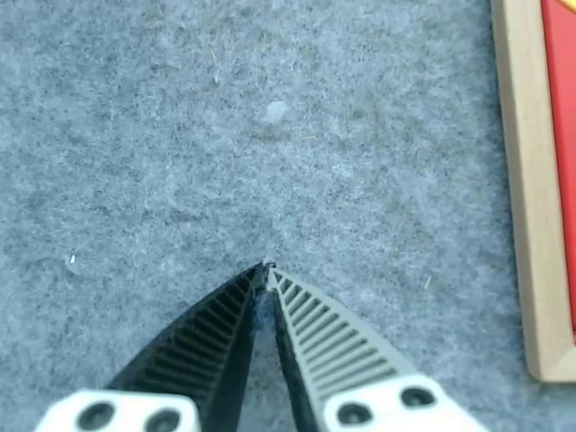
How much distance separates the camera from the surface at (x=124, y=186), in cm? 14.3 centimetres
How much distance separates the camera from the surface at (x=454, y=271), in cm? 12.7 centimetres
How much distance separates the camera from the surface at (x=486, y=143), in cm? 12.7 centimetres
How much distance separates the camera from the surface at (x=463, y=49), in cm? 12.9 centimetres
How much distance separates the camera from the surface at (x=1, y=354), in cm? 14.7 centimetres
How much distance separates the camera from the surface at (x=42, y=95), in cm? 14.9 centimetres
